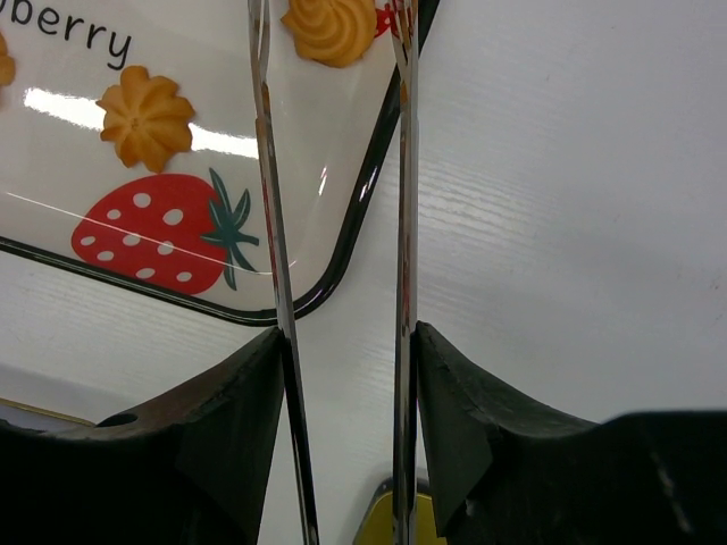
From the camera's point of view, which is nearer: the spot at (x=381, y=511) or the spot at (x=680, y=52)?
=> spot at (x=680, y=52)
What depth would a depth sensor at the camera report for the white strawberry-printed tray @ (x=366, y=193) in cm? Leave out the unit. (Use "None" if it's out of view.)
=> 20.8
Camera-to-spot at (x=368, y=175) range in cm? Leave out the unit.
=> 20.6
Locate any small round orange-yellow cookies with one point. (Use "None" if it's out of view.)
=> (x=329, y=26)
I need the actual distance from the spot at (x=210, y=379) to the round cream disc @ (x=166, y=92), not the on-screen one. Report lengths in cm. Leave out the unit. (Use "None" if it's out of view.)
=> None
